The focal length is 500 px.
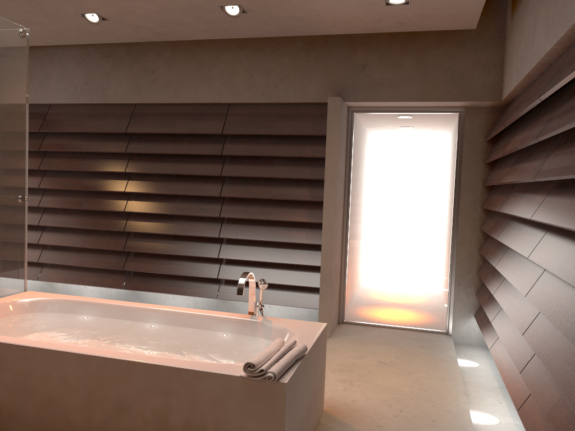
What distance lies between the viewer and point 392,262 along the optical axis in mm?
4526

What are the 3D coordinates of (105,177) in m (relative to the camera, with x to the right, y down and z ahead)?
(-1.79, -0.37, 4.90)

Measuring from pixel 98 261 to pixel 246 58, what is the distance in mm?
2436

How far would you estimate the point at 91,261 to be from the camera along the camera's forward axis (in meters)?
4.94

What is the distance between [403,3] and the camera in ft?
10.9

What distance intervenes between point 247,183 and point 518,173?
2.38m

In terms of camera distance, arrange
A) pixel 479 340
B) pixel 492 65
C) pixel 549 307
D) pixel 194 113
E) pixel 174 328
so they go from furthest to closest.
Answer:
pixel 194 113 > pixel 479 340 > pixel 492 65 > pixel 174 328 > pixel 549 307

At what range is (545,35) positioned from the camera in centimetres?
262

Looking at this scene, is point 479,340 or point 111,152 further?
point 111,152

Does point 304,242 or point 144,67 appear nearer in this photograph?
point 304,242

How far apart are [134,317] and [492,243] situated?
270 centimetres

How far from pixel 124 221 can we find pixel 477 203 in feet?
10.8

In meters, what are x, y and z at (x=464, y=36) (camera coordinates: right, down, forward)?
(1.43, -1.45, 4.02)

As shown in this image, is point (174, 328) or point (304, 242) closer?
point (174, 328)

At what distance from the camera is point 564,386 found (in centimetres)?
176

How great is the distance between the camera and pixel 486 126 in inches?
167

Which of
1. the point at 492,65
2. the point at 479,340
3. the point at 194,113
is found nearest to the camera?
the point at 492,65

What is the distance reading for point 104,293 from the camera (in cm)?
509

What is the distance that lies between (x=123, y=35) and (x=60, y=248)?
7.36 feet

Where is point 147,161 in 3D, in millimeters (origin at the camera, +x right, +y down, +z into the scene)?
(-1341, -513, 4765)

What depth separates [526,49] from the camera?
122 inches

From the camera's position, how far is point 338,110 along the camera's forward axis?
13.3 ft

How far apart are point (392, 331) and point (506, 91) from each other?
2.21 meters
